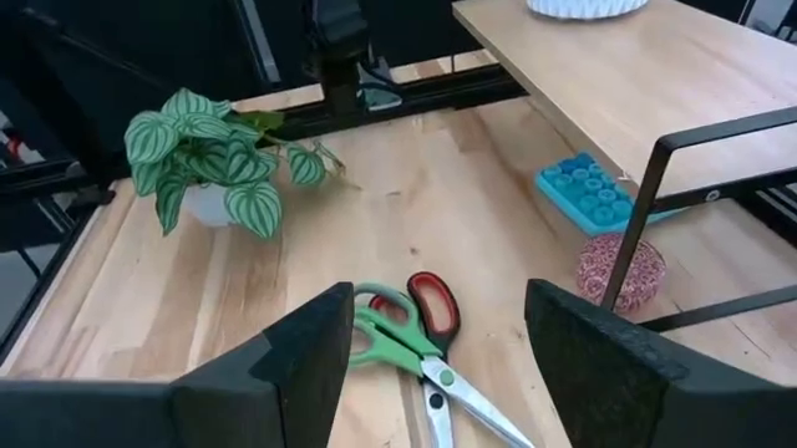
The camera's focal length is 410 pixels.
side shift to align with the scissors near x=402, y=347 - 0.009 m left
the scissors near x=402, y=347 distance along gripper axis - 0.163 m
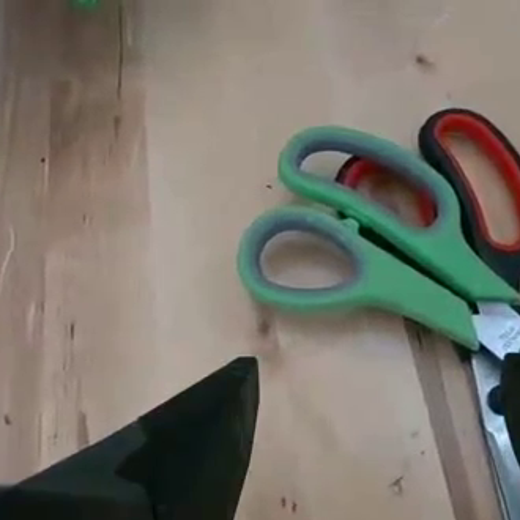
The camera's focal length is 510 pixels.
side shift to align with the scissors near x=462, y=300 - 0.034 m right
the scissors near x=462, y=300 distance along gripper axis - 0.067 m
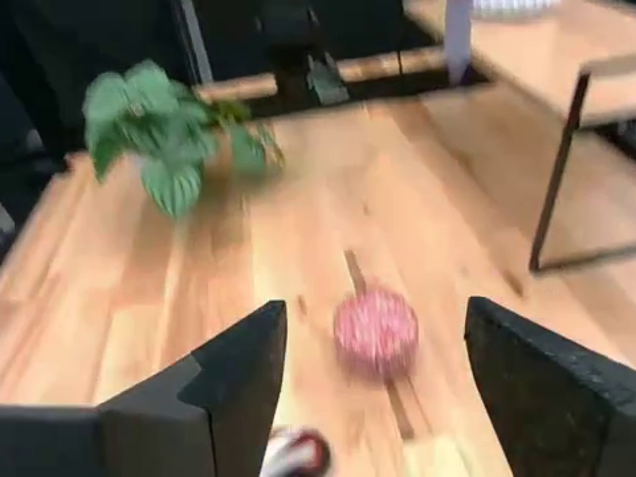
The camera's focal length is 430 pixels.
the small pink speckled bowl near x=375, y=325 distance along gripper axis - 0.173 m
